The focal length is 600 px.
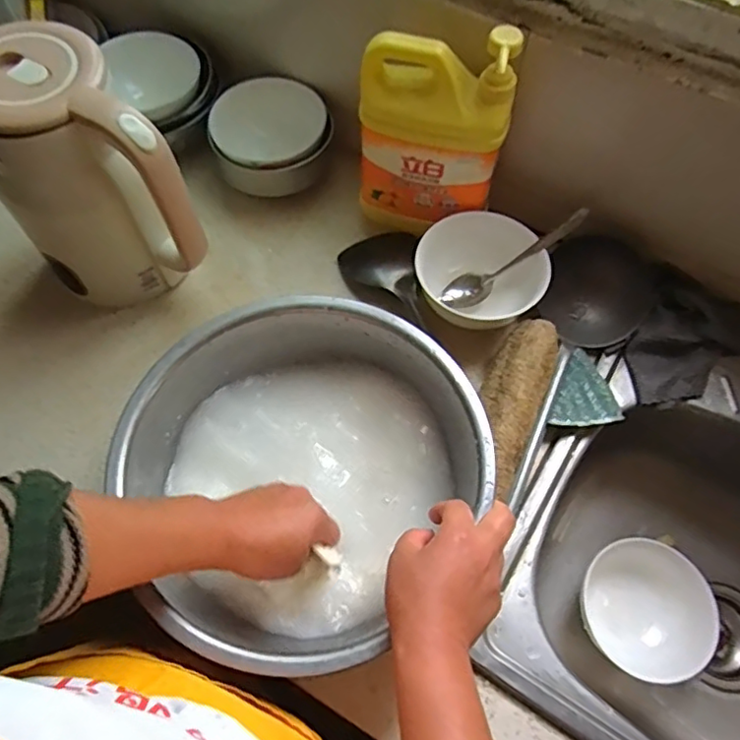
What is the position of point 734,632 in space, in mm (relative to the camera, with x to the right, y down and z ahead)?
(407, 292, 666)

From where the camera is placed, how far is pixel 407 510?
1.769 feet

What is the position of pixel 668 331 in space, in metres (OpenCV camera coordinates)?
(0.314, -0.041, 0.627)

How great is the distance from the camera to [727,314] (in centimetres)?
63.2

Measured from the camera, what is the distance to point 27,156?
1.635 ft

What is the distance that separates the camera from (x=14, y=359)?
646 mm

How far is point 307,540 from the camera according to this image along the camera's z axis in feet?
1.504

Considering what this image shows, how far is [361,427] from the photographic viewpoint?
1.874 feet

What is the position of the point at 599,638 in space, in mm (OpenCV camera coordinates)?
(237, 276, 615)

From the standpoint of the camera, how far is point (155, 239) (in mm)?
612

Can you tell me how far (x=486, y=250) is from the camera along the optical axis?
643mm

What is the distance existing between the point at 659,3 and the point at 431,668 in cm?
52.6

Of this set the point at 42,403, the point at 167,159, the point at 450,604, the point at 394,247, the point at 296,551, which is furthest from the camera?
the point at 394,247

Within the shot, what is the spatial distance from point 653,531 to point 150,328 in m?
0.627

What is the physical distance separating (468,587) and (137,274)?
464 millimetres

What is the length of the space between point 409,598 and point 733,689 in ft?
1.567

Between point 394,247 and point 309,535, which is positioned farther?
point 394,247

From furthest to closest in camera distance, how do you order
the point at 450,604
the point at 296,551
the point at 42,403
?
the point at 42,403 > the point at 296,551 > the point at 450,604

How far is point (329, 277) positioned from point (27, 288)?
13.38 inches

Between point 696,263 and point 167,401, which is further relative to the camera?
point 696,263

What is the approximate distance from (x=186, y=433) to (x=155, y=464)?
4.4 centimetres

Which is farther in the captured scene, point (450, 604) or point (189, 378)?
point (189, 378)

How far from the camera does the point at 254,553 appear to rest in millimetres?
437
